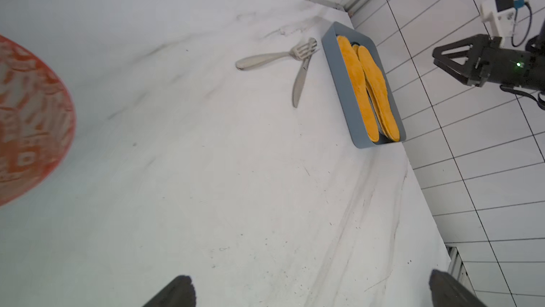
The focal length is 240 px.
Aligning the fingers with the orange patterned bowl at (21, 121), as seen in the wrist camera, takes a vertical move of 23 millimeters up.
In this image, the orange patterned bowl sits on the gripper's left.
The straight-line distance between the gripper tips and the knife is 385 millimeters.
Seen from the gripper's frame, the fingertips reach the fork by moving 5 millimeters left, 29 millimeters up and 435 millimeters forward.
